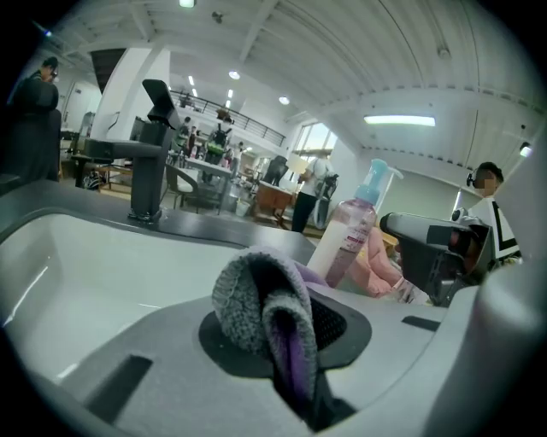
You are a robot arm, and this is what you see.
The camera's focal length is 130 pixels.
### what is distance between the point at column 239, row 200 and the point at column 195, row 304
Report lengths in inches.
Close to 96.0 inches.

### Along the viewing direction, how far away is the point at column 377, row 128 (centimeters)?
Close to 215.6 centimeters.

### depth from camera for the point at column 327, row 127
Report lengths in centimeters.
I'd estimate 268.9 centimeters.

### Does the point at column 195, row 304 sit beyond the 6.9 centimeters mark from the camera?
Yes.

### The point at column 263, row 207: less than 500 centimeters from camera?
Yes.

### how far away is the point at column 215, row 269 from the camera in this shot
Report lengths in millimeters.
About 166 millimeters from the camera.

